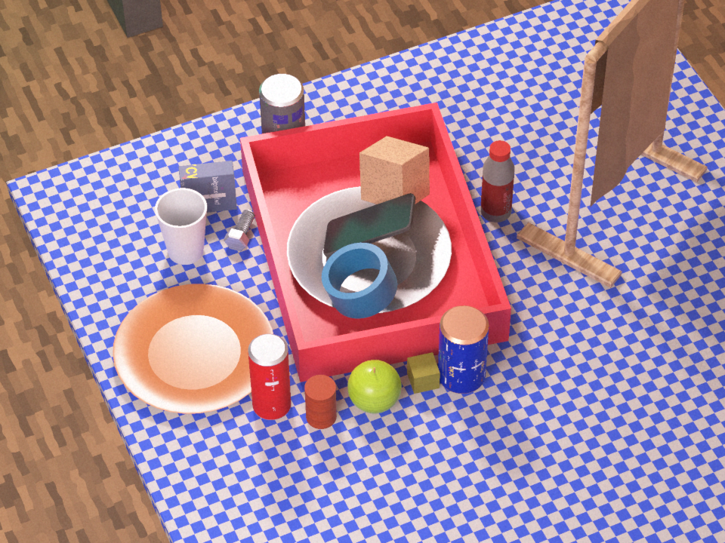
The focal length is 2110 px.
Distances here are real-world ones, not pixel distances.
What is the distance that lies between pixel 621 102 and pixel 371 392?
1.719ft

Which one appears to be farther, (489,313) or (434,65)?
(434,65)

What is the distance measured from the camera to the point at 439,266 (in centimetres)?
302.6

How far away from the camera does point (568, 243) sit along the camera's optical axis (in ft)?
9.925

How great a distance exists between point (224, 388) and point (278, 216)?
32.2cm

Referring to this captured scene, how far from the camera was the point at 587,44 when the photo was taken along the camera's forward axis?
3331 mm

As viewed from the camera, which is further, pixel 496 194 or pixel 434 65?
pixel 434 65

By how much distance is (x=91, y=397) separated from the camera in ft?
12.472

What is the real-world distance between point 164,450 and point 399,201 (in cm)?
49.9

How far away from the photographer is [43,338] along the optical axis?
3886 mm

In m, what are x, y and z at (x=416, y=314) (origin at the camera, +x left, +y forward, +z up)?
(-0.077, 2.994, -0.060)

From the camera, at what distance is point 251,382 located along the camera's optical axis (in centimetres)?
284.3

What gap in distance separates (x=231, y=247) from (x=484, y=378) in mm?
431

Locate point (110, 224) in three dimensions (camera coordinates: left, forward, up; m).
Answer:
(0.370, 3.105, 0.069)

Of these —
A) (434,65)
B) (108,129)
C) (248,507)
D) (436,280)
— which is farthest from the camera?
(108,129)

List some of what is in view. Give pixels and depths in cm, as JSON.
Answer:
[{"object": "bolt", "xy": [240, 231], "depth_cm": 305.4}, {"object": "bottle", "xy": [498, 183], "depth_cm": 303.5}]

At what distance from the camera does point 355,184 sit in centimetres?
314.7

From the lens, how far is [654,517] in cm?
278.5
